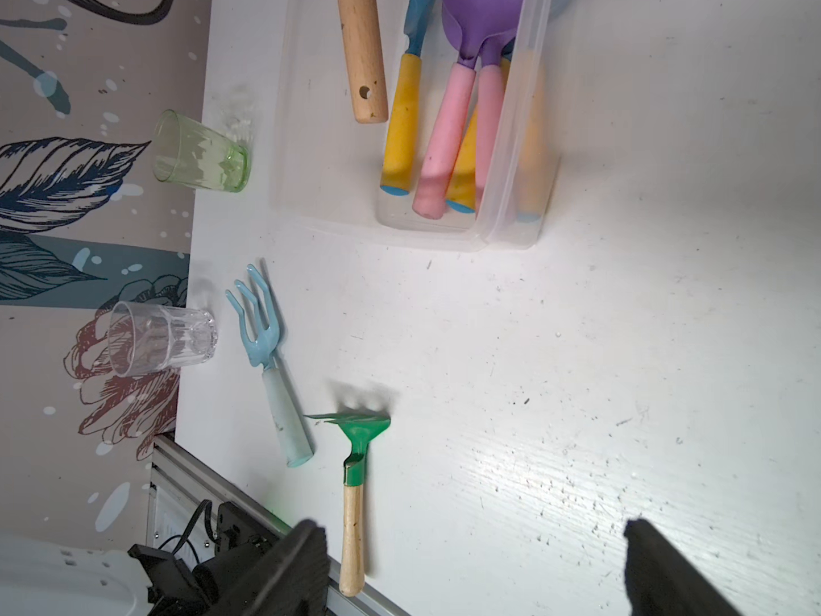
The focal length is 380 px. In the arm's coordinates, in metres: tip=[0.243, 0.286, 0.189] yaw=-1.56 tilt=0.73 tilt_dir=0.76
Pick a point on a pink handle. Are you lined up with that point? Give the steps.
Pink handle: at (443, 147)
Spot straight below the gripper: (613, 418)
Offset right in the picture ≈ -0.108 m
Offset up in the picture ≈ 0.176 m
Picture right, in the arm's axes = (cos(yaw), sin(yaw)) = (cos(-1.56), sin(-1.56)) = (0.011, -1.000)
Picture up, in the arm's axes = (-sin(yaw), cos(yaw)) = (1.000, 0.011)
Move = offset right × picture right + offset up × picture up = -0.108 × (0.011, -1.000) + 0.176 × (1.000, 0.011) = (0.175, 0.110) m
Target = tip + move = (0.243, 0.286) + (0.175, 0.110) = (0.418, 0.396) m
Distance to move = √(0.175² + 0.110²) = 0.207 m
Lined up (within 0.02 m)? 0.207 ≥ 0.02, so no
